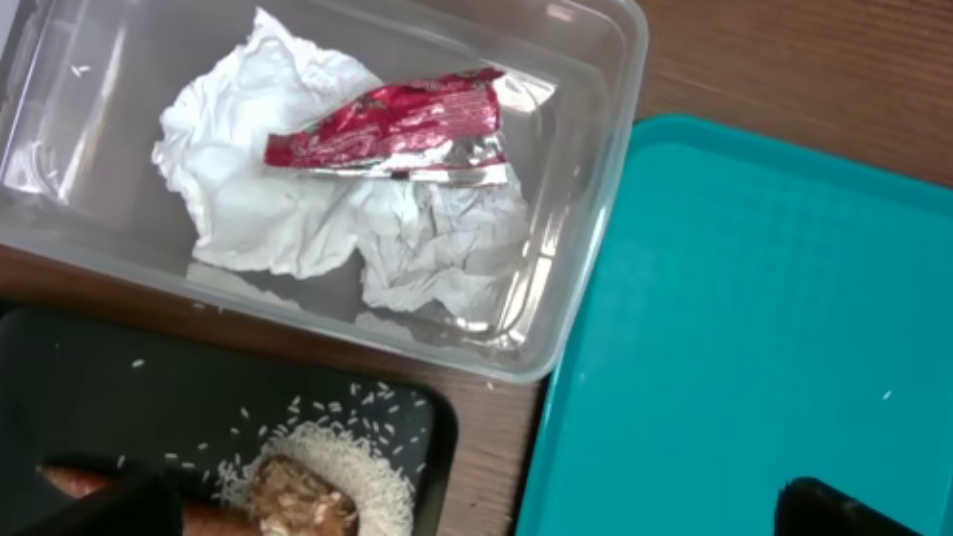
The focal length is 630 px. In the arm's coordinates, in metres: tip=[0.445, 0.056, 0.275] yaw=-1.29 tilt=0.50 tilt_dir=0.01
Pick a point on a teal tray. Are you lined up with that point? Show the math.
Teal tray: at (796, 339)
Going straight down, the gripper lands at: (413, 363)
Gap right in the image: about 0.251 m
Gap up in the image: about 0.008 m
Image right, in the arm's axes = (cos(yaw), sin(yaw)) = (cos(-1.29), sin(-1.29)) = (0.277, -0.961)
Image up, in the arm's axes = (-sin(yaw), cos(yaw)) = (0.961, 0.277)
Move = gap right * image right + gap up * image up = 0.251 * (0.277, -0.961) + 0.008 * (0.961, 0.277) = (0.077, -0.239) m
New position = tip + move = (0.445, 0.056) + (0.077, -0.239) = (0.522, -0.183) m
Length of the move = sqrt(0.077^2 + (-0.239)^2) = 0.251 m
Lined up (within 0.02 m)? 0.251 >= 0.02, so no
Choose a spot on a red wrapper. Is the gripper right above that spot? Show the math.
Red wrapper: at (415, 131)
Going straight down, the gripper lands at: (413, 363)
Gap right in the image: about 0.001 m
Gap up in the image: about 0.117 m
Image right, in the arm's axes = (cos(yaw), sin(yaw)) = (cos(-1.29), sin(-1.29)) = (0.277, -0.961)
Image up, in the arm's axes = (-sin(yaw), cos(yaw)) = (0.961, 0.277)
Move = gap right * image right + gap up * image up = 0.001 * (0.277, -0.961) + 0.117 * (0.961, 0.277) = (0.113, 0.031) m
New position = tip + move = (0.445, 0.056) + (0.113, 0.031) = (0.558, 0.087) m
Length of the move = sqrt(0.113^2 + 0.031^2) = 0.117 m
Lined up (within 0.02 m)? 0.117 >= 0.02, so no
